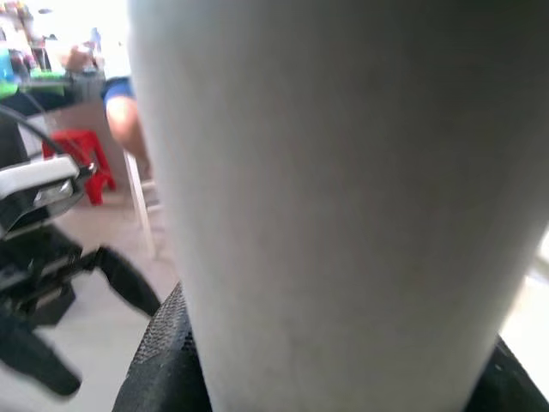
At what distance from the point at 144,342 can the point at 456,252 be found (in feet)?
0.184

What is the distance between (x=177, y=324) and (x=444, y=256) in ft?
0.162

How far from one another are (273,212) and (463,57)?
1.18 inches

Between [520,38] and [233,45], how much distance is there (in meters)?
0.033

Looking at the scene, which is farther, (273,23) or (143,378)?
(143,378)

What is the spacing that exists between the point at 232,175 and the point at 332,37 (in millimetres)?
21

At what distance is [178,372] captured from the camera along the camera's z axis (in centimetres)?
6.3

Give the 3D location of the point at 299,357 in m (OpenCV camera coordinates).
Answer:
(0.004, 0.026, 0.058)

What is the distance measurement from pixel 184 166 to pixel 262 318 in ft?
0.088

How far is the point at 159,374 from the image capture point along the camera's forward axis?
0.204ft

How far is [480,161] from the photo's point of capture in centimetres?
4.5

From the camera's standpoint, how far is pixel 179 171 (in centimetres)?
5.1

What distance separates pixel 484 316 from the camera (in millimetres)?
57

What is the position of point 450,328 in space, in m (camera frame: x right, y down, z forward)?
(0.028, 0.020, 0.056)

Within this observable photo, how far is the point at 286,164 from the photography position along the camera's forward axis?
0.046 meters

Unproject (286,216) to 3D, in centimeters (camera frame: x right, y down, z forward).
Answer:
(0.2, 0.2, 4.8)

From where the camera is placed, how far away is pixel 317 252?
1.96 inches

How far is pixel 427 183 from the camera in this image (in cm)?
4.6

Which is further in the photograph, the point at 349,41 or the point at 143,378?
the point at 143,378

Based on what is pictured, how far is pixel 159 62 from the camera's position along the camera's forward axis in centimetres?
4.6
